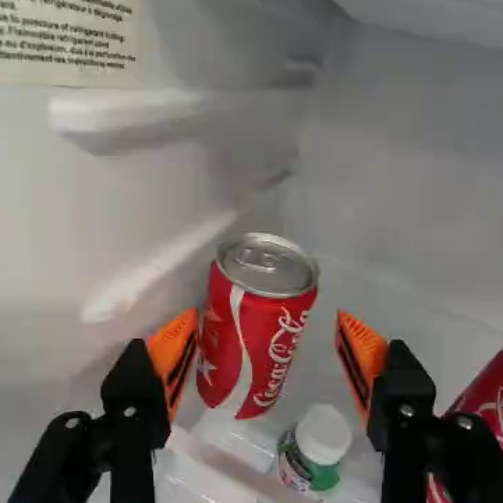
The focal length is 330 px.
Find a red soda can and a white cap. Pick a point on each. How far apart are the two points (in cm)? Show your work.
Red soda can: pixel (258, 321), depth ≈ 15.5 cm
White cap: pixel (322, 435), depth ≈ 24.1 cm
Offset in the image plane ≈ 10.6 cm
Depth offset = 24.1 - 15.5 = 8.6 cm
Distance = √(offset in the image plane² + depth offset²) = √(10.6² + 8.6²) = 13.6 cm
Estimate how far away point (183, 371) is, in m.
0.166
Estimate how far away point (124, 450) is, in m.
0.106
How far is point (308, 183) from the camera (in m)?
0.373
